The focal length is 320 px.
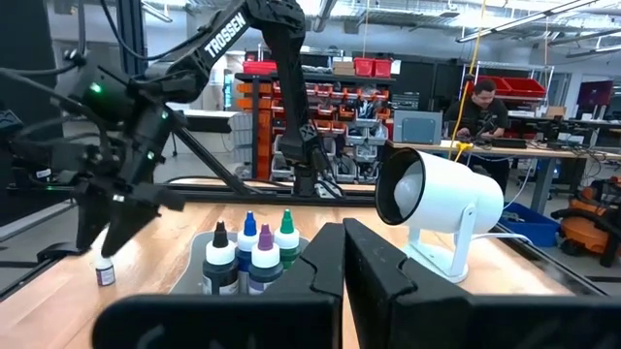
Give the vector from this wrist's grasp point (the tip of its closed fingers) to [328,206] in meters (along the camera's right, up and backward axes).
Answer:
(0.026, -0.053, -0.608)

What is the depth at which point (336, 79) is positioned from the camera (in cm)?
215.2

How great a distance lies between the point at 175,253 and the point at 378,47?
15.840ft

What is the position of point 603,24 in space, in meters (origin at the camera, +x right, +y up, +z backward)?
(4.107, 2.139, -4.426)

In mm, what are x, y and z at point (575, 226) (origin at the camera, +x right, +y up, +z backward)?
(1963, -378, -2323)

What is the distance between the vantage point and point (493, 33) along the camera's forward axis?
4.703m

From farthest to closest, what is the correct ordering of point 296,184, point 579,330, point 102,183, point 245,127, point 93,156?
point 245,127, point 296,184, point 102,183, point 93,156, point 579,330

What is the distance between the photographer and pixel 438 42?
462.8 cm

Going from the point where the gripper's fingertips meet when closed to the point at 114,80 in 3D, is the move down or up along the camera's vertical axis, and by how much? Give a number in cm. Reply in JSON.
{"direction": "up", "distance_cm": 13.2}

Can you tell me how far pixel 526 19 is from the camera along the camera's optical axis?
14.325ft

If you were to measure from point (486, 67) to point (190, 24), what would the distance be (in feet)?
14.696

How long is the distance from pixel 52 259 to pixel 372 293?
0.550 metres

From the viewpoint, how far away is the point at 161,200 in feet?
1.182

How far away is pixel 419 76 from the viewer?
461.3 cm

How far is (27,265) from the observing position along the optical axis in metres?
1.835

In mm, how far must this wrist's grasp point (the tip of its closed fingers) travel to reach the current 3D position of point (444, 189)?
323

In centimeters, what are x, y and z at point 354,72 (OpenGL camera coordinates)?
(29.0, 71.5, -216.8)

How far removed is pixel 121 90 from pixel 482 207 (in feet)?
1.596

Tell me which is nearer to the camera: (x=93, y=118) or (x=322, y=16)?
(x=93, y=118)

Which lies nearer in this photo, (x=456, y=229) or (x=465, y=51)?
(x=456, y=229)

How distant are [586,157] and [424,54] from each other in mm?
2704

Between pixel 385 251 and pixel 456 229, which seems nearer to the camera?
pixel 385 251

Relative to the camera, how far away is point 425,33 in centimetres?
461.9

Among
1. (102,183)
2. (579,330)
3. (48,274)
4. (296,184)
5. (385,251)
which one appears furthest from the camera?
(296,184)

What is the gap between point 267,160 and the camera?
2.580m

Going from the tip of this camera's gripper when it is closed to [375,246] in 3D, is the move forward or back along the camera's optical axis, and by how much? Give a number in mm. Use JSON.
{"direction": "back", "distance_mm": 28}

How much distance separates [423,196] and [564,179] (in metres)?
3.972
